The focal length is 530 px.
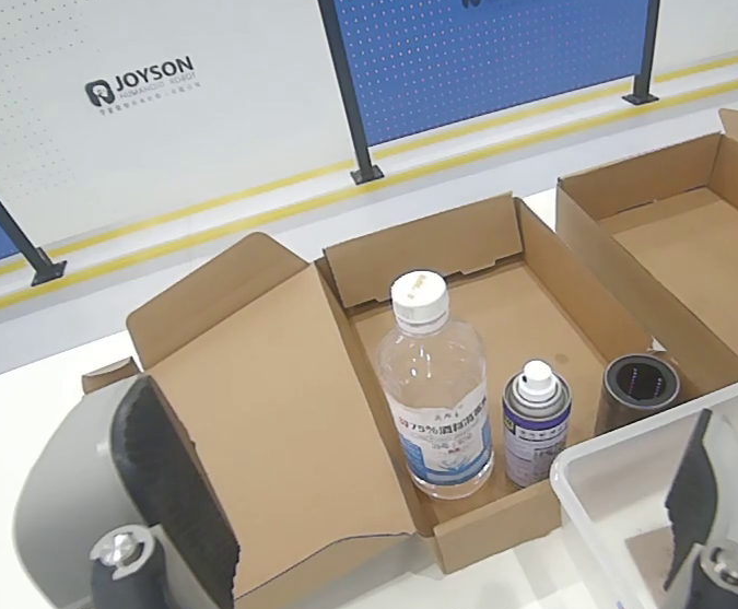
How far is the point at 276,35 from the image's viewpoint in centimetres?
220.4

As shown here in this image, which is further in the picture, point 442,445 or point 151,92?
point 151,92

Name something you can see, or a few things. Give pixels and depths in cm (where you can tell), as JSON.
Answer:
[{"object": "clear bottle", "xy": [435, 396]}, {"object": "small spray can", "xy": [531, 423], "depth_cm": 31.7}, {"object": "black cylinder", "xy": [633, 391], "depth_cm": 35.3}]

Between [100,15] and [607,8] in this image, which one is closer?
[100,15]

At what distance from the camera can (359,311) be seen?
55.8 cm

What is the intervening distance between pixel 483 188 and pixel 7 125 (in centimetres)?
183.7

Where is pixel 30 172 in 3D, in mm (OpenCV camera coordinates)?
(-1339, -519, 2277)

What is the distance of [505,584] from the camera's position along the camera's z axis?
0.322 meters

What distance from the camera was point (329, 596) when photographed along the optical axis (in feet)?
1.126

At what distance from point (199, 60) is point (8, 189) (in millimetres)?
932

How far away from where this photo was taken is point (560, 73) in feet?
8.289

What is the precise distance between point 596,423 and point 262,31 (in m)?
2.211

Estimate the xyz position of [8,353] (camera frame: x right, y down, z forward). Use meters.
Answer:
(-1.351, 0.184, 2.069)

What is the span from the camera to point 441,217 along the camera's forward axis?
540mm

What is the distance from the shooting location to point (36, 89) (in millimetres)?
2127

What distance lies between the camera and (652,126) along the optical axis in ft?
7.726

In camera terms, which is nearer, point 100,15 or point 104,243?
point 100,15

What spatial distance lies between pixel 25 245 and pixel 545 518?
2649 mm
